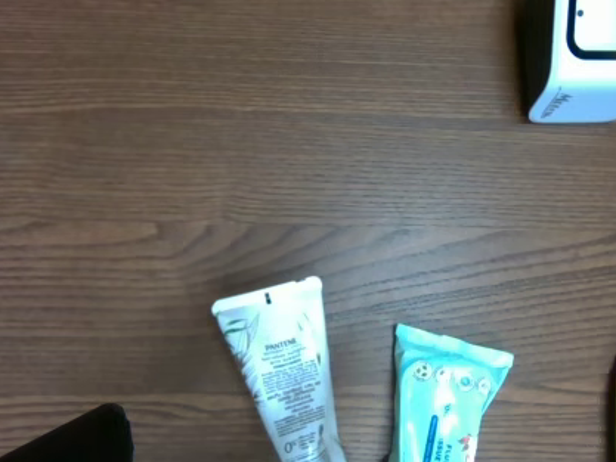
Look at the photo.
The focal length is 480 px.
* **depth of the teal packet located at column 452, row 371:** 0.345 meters
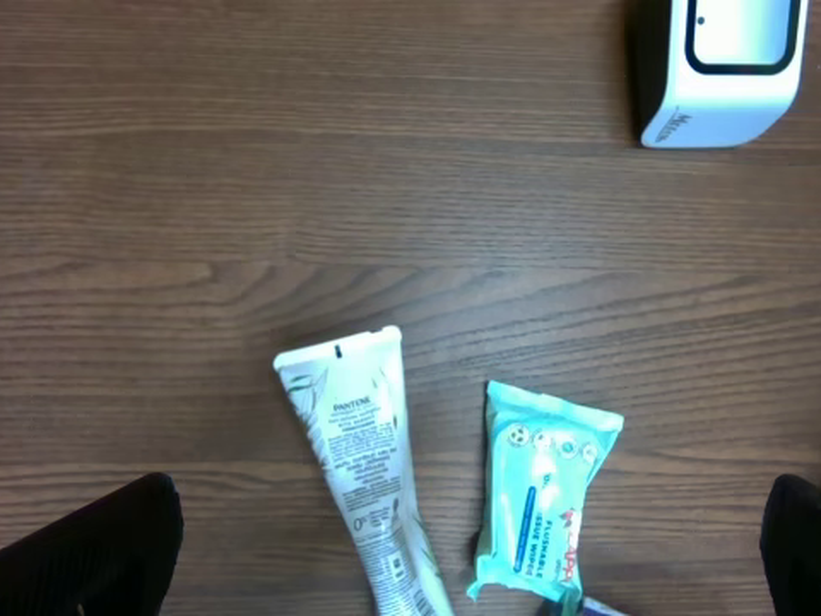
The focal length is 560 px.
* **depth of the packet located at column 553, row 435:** 0.311 meters
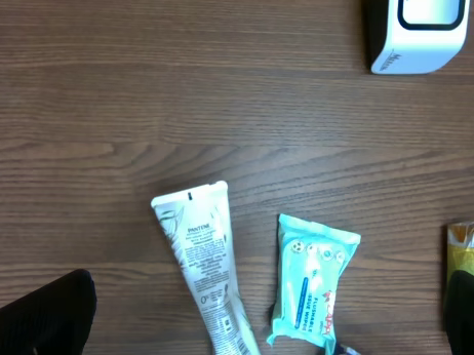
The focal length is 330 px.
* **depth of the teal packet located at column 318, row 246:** 0.345 meters
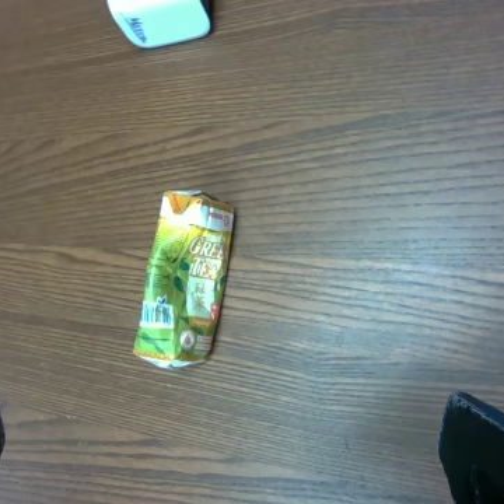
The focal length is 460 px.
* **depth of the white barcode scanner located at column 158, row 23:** 0.427 meters
